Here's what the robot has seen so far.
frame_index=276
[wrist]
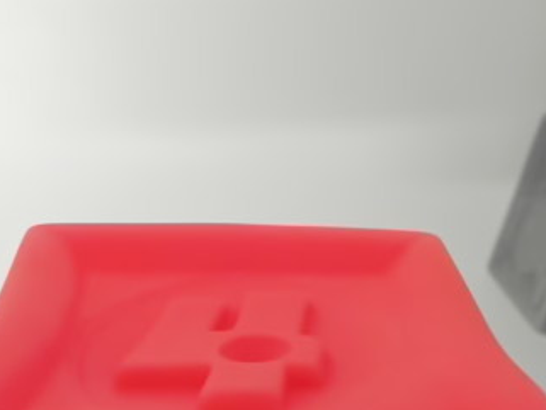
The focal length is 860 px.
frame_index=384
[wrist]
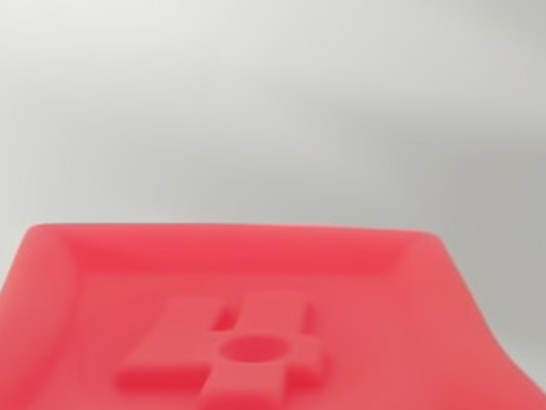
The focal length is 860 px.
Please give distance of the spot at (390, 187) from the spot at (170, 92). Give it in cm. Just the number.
6.6
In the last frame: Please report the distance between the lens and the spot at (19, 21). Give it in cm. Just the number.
22.3
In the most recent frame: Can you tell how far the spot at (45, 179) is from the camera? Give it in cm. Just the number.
23.4
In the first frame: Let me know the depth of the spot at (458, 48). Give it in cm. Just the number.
27.5
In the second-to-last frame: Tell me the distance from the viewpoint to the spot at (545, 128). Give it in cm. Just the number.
27.7
